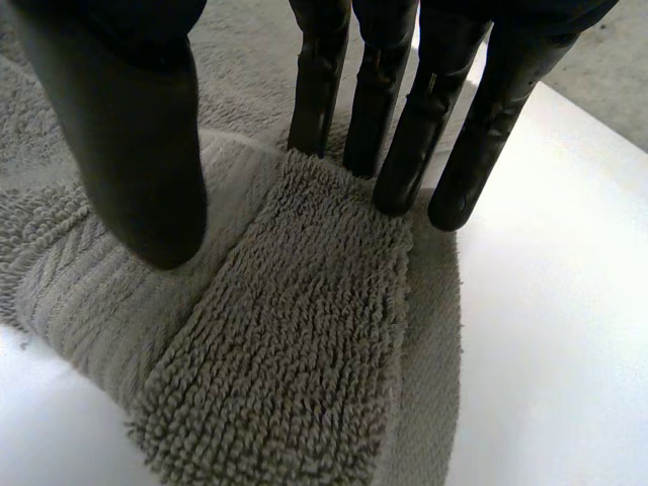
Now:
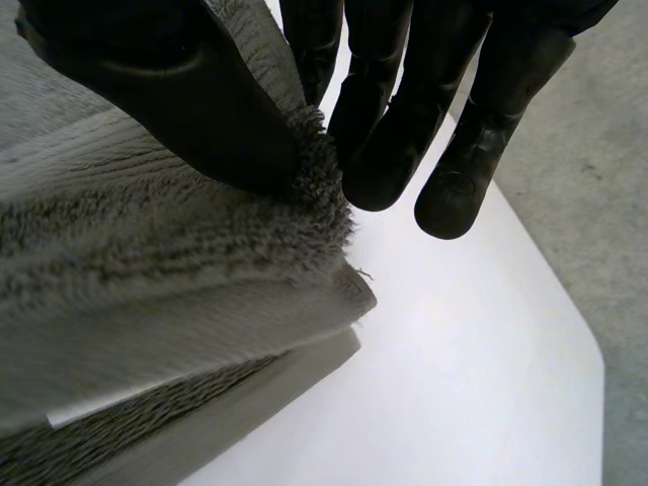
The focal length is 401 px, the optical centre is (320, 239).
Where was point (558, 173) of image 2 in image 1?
out of view
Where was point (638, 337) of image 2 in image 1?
out of view
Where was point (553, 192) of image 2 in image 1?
out of view
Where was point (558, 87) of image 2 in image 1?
out of view
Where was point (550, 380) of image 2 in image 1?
out of view
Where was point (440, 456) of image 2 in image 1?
out of view
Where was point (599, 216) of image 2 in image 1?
out of view
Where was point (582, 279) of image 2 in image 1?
out of view
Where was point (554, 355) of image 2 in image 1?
out of view
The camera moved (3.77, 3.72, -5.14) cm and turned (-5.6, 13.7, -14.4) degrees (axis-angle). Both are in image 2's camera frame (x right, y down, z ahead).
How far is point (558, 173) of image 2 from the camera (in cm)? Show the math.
In image 1: out of view, so can't triangulate
Depth by eye ≈ 53.6 cm
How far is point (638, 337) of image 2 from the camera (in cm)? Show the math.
In image 1: out of view, so can't triangulate
Depth by eye ≈ 53.6 cm
